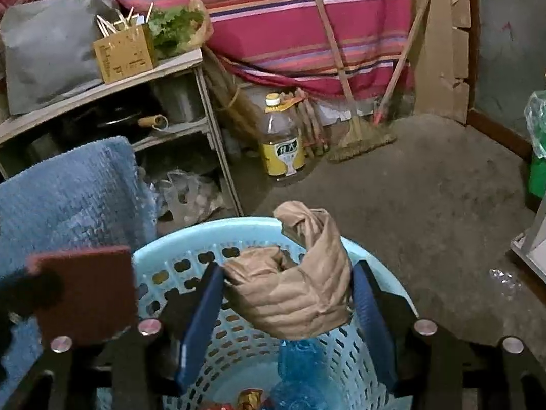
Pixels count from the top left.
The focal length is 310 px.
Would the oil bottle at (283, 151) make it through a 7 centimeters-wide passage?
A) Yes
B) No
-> B
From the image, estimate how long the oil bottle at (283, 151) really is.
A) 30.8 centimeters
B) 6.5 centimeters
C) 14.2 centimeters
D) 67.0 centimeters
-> A
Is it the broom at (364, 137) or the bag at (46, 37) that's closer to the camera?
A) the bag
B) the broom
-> A
